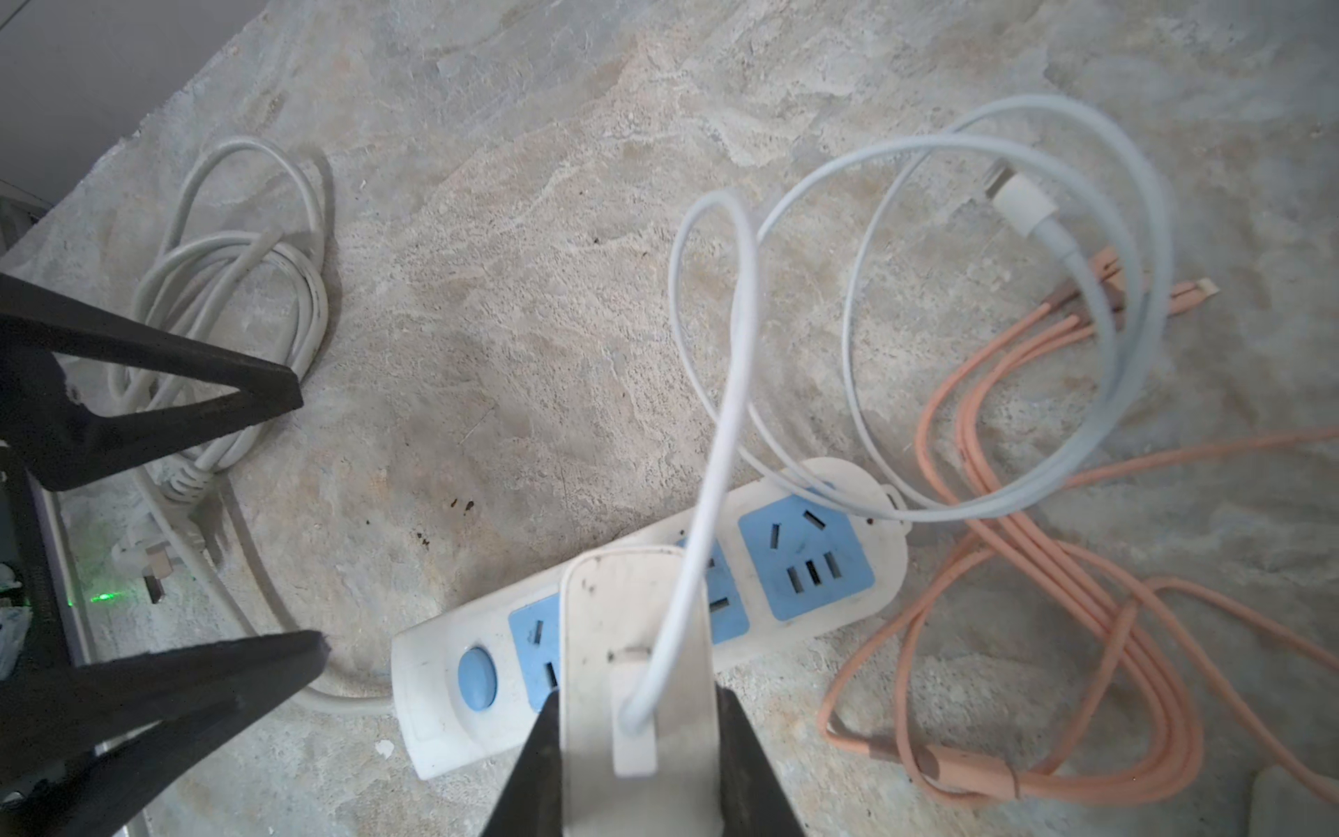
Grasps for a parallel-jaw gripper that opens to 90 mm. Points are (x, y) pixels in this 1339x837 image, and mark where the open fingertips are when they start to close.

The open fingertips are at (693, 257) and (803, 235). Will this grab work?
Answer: Yes

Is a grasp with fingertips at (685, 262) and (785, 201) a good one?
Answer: Yes

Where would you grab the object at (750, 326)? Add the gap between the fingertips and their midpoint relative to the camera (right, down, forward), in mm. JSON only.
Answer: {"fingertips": [[699, 264], [803, 255]], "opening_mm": 32, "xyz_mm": [32, -55, 146]}

